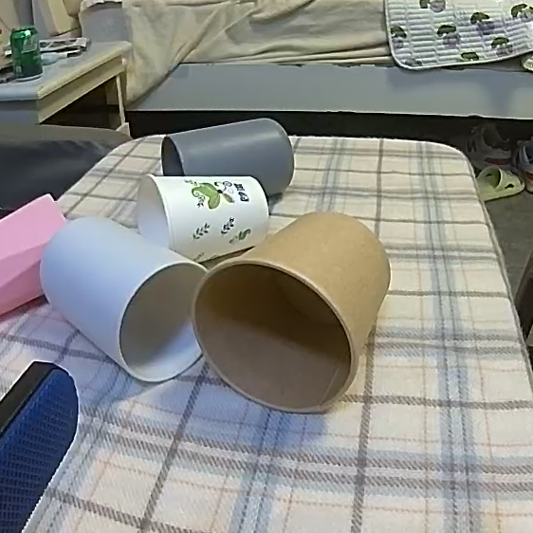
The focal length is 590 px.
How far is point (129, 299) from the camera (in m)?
0.276
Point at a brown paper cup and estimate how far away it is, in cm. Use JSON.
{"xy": [291, 314], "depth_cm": 35.7}
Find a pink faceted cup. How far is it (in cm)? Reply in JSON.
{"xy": [2, 262], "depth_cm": 33.7}
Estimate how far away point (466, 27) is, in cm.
145.9
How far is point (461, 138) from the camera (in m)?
1.772
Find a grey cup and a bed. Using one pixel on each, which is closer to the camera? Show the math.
Grey cup: pixel (229, 153), depth ≈ 47.5 cm
Bed: pixel (372, 39), depth ≈ 151.8 cm
Compare the depths: 47.5 < 151.8
Answer: grey cup
